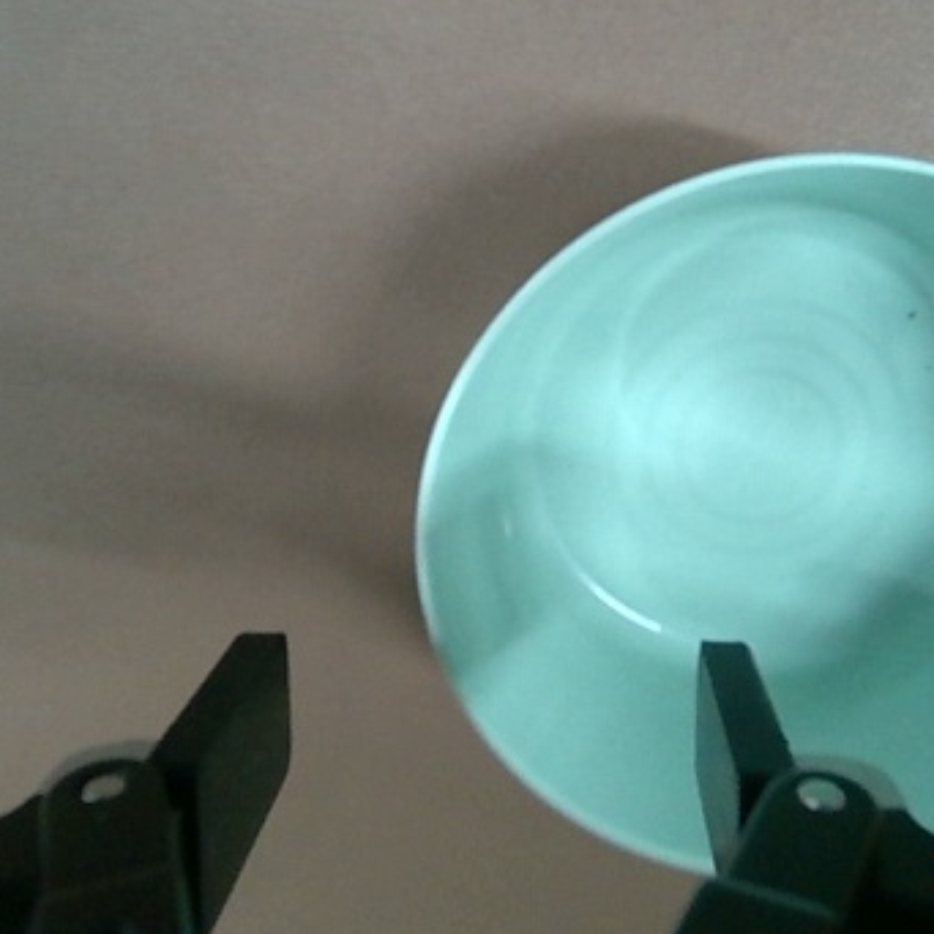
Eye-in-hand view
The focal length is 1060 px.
- the mint-green bowl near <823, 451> offset above or below gripper aim (wrist camera): 34 mm up
- camera range to the mint-green bowl: 204 mm
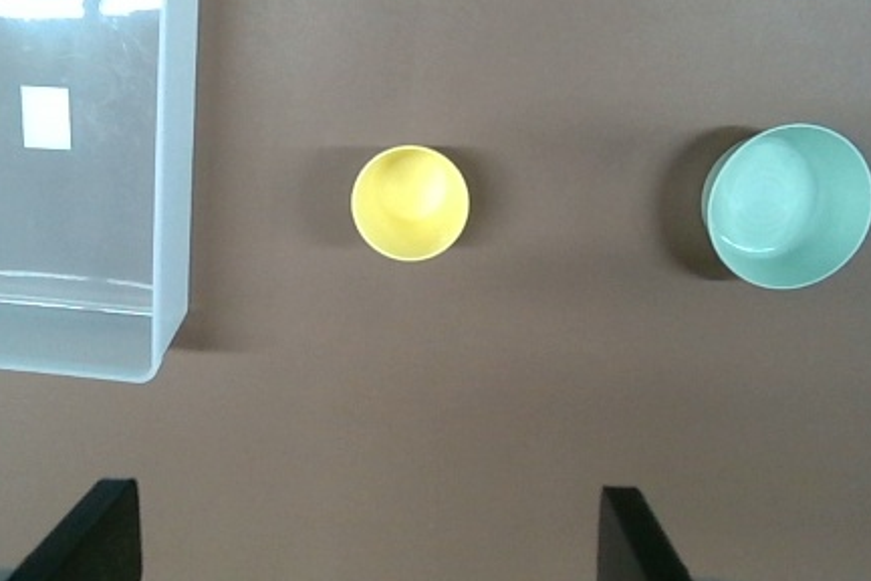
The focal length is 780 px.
- the cup offset above or below gripper aim (wrist camera): 48 mm up
- camera range to the cup: 593 mm
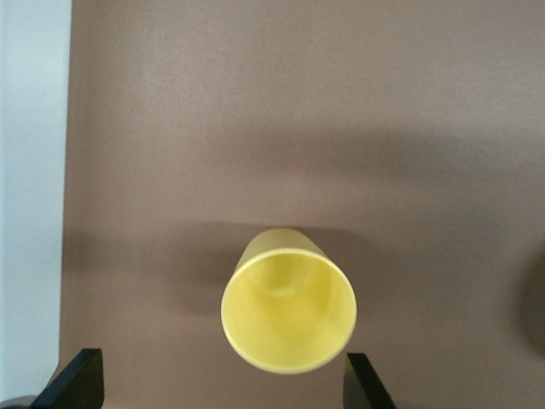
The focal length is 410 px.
- camera range to the cup near <289, 316>: 294 mm
